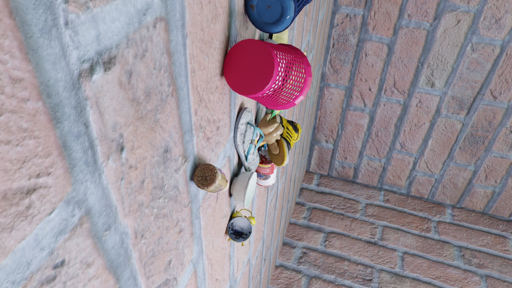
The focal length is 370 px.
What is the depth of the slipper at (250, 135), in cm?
111.8
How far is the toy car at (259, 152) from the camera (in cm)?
130.7
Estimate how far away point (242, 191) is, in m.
1.12
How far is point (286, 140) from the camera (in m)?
1.32
